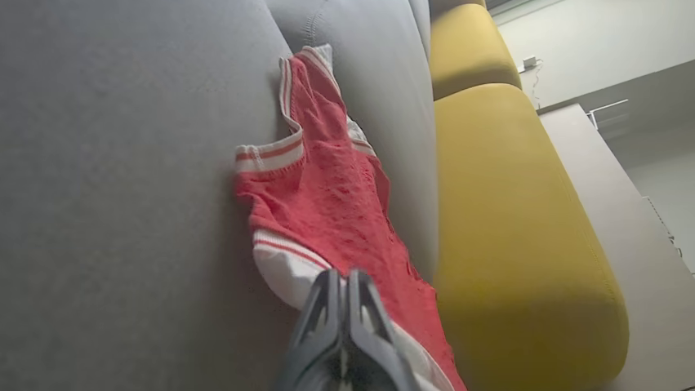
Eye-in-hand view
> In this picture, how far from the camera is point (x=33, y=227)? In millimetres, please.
123 millimetres
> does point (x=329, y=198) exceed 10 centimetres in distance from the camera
yes
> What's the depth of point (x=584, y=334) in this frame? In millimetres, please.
733 millimetres
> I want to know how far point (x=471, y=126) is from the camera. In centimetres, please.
136.3 centimetres
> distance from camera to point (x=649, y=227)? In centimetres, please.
111.9 centimetres
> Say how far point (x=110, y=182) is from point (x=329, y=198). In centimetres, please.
13.2 centimetres
